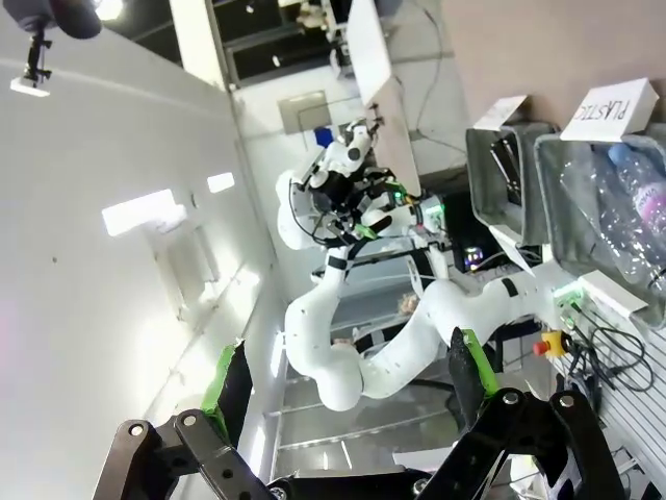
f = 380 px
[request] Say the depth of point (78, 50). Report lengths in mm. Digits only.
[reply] 1965
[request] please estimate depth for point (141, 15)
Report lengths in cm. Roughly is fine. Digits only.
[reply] 385
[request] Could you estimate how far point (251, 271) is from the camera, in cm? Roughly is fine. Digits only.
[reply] 455
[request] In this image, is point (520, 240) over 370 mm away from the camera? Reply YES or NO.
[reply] YES
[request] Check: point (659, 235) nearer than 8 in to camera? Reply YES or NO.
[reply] NO
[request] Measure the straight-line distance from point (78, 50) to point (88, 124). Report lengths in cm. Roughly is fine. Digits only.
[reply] 62
